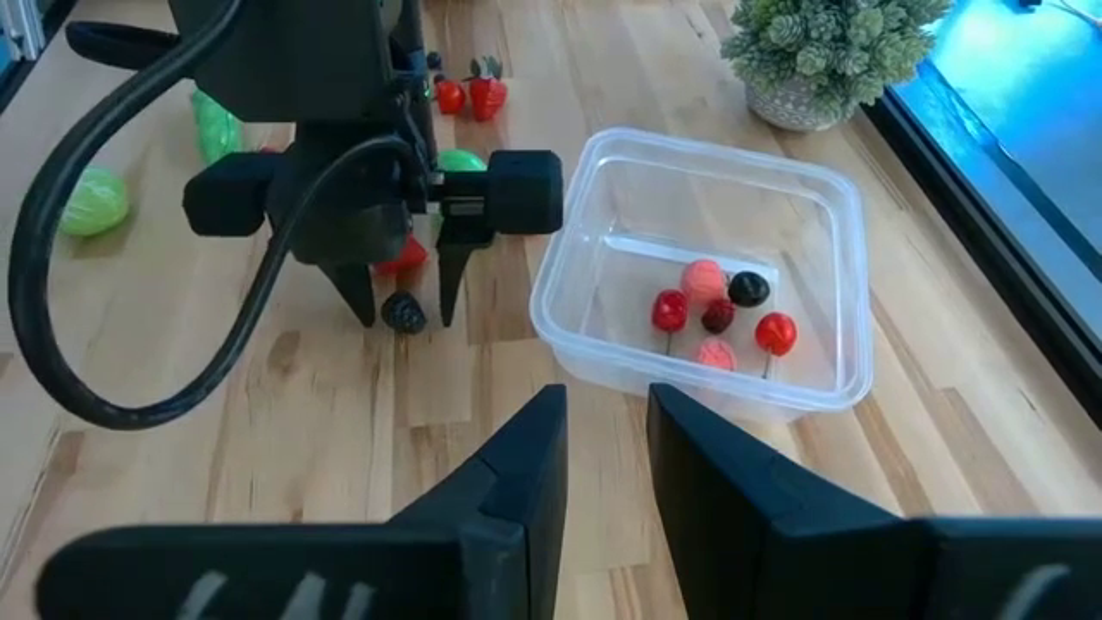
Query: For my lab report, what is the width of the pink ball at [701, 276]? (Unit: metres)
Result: Around 0.028 m, I'd say.
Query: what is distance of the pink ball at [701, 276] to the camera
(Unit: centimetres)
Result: It's roughly 35.7 cm from the lens.
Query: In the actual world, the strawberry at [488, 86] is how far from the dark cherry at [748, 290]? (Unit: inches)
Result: ~10.1 in
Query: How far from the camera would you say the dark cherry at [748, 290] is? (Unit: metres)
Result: It's 0.353 m away.
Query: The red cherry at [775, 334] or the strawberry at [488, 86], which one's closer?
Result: The red cherry, I think.
